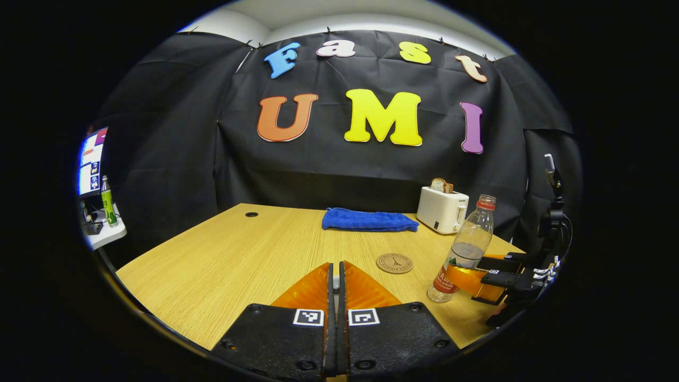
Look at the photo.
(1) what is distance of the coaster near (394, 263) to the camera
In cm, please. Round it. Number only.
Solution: 33
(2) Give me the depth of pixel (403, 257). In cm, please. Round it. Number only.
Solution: 36
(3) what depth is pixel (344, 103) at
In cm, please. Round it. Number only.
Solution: 64
